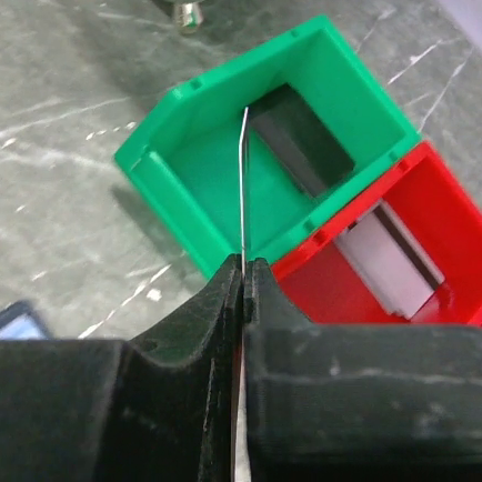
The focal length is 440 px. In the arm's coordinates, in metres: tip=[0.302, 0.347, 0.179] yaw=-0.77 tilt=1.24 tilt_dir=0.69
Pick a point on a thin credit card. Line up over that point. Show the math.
Thin credit card: pixel (17, 321)
Where the gripper would land: (181, 315)
Gap right in the image ≈ -0.100 m
Gap up in the image ≈ -0.009 m
Image right, in the arm's axes = (cos(yaw), sin(yaw)) = (cos(-0.77), sin(-0.77)) = (0.718, -0.696)
Image up, in the arm's axes = (-sin(yaw), cos(yaw)) = (0.696, 0.718)
Move = gap right × image right + gap up × image up = -0.100 × (0.718, -0.696) + (-0.009) × (0.696, 0.718) = (-0.078, 0.063) m
Target = tip + move = (0.302, 0.347) + (-0.078, 0.063) = (0.224, 0.410) m
Distance to move = √((-0.078)² + 0.063²) = 0.100 m
Lined up before the move (within 0.02 m)? 0.100 ≥ 0.02, so no
